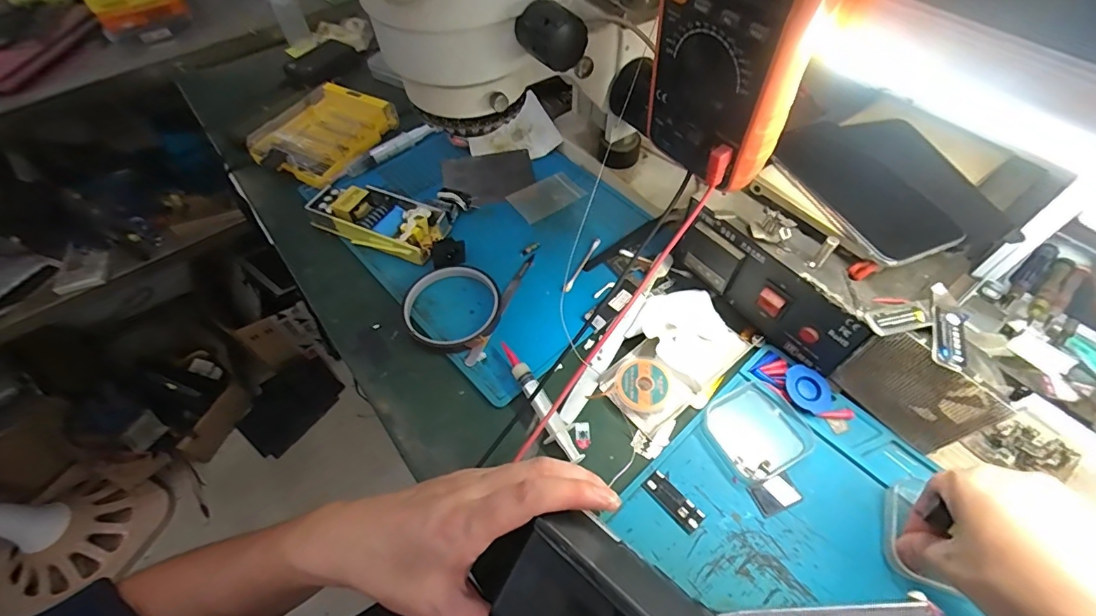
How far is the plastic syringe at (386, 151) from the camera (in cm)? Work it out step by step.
Edge pixels: (344, 174), (431, 126)
Actual span across the line of sight ~ 11.4 cm
Apparent span = sqrt((431 - 344)**2 + (174 - 126)**2) = 99 px
Focal length ~ 470 px
Distance from the camera = focal length * actual span / apparent span = 470 * 11.4 / 99 = 54.1 cm
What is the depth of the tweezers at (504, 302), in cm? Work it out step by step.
Edge pixels: (528, 255), (471, 367)
Actual span across the line of sight ~ 11.3 cm
Apparent span = sqrt((528 - 471)**2 + (367 - 255)**2) = 126 px
Distance from the camera = focal length * actual span / apparent span = 470 * 11.3 / 126 = 42.2 cm
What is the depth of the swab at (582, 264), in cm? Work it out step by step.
Edge pixels: (599, 238), (563, 292)
Actual span across the line of sight ~ 6.2 cm
Apparent span = sqrt((599 - 563)**2 + (292 - 238)**2) = 65 px
Distance from the camera = focal length * actual span / apparent span = 470 * 6.2 / 65 = 44.8 cm
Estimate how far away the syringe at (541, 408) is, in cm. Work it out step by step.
Edge pixels: (502, 341), (574, 462)
Actual span across the line of sight ~ 10.9 cm
Apparent span = sqrt((574 - 502)**2 + (462 - 341)**2) = 141 px
Distance from the camera = focal length * actual span / apparent span = 470 * 10.9 / 141 = 36.3 cm
